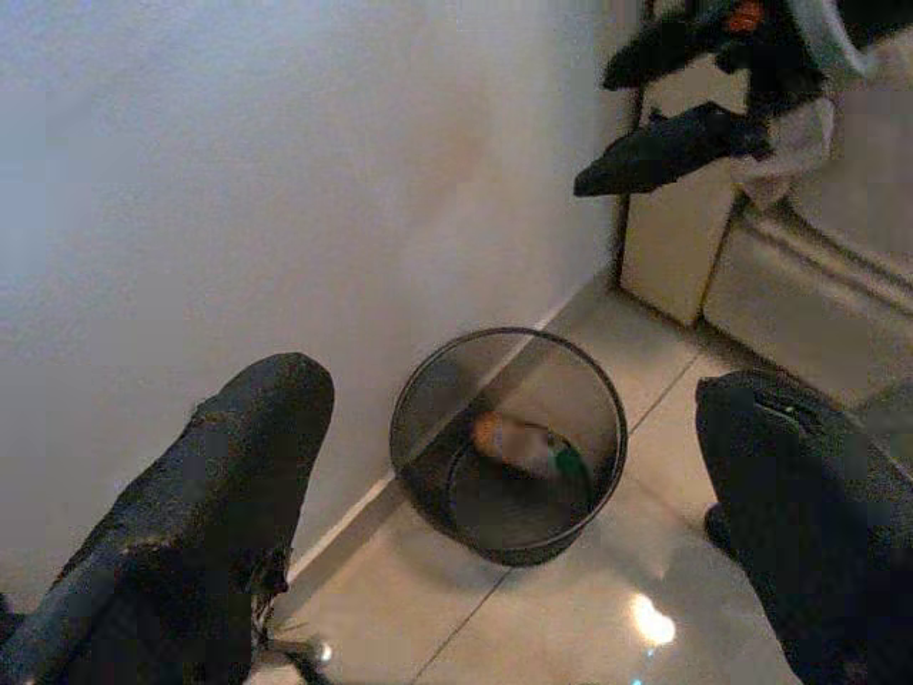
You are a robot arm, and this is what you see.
Prompt: The bottle located at <524, 445> — real length, in millimeters? Digits only.
Response: 165

Prompt: will need to grip the bottle located at <524, 445>, how wide is it
Answer in millimeters. Digits only.
Response: 67

